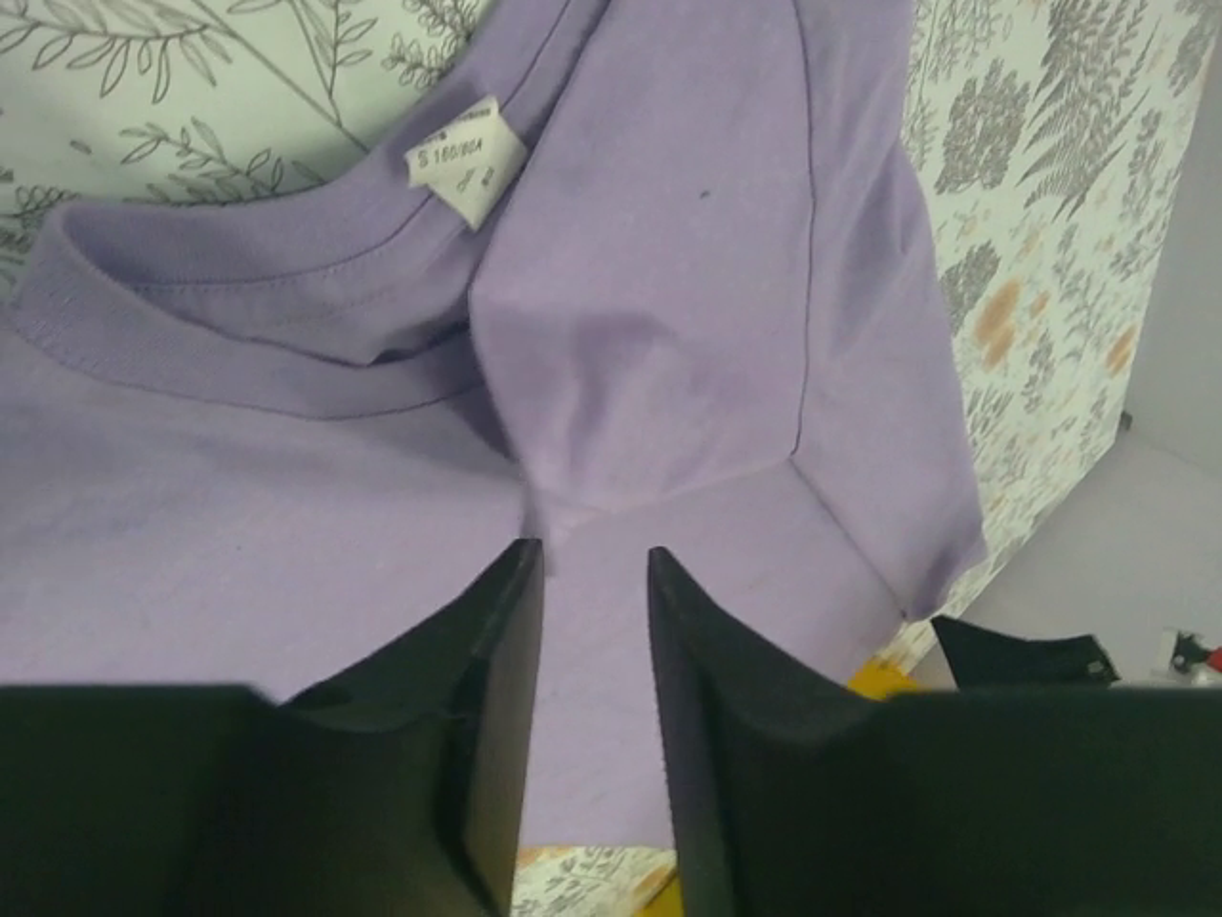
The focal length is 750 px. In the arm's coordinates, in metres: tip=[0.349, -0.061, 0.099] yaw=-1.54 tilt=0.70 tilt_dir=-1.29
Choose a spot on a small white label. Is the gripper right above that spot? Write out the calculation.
Small white label: at (472, 157)
Spot straight below the gripper: (398, 377)
Gap right in the image: about 0.027 m
Gap up in the image: about 0.052 m
Image right, in the arm's axes = (cos(yaw), sin(yaw)) = (cos(-1.54), sin(-1.54)) = (0.031, -1.000)
Image up, in the arm's axes = (-sin(yaw), cos(yaw)) = (1.000, 0.031)
Move = gap right * image right + gap up * image up = 0.027 * (0.031, -1.000) + 0.052 * (1.000, 0.031) = (0.053, -0.025) m
New position = tip + move = (0.349, -0.061) + (0.053, -0.025) = (0.402, -0.086) m
Distance to move = sqrt(0.053^2 + (-0.025)^2) = 0.059 m
Lined up (within 0.02 m)? 0.059 >= 0.02, so no
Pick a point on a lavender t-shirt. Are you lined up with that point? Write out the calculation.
Lavender t-shirt: at (287, 411)
Spot straight below the gripper: (398, 377)
Gap right in the image: about -0.028 m
Gap up in the image: about 0.001 m
Image right, in the arm's axes = (cos(yaw), sin(yaw)) = (cos(-1.54), sin(-1.54)) = (0.031, -1.000)
Image up, in the arm's axes = (-sin(yaw), cos(yaw)) = (1.000, 0.031)
Move = gap right * image right + gap up * image up = -0.028 * (0.031, -1.000) + 0.001 * (1.000, 0.031) = (0.000, 0.028) m
New position = tip + move = (0.349, -0.061) + (0.000, 0.028) = (0.349, -0.033) m
Distance to move = sqrt(0.000^2 + 0.028^2) = 0.028 m
Lined up (within 0.02 m)? 0.028 >= 0.02, so no
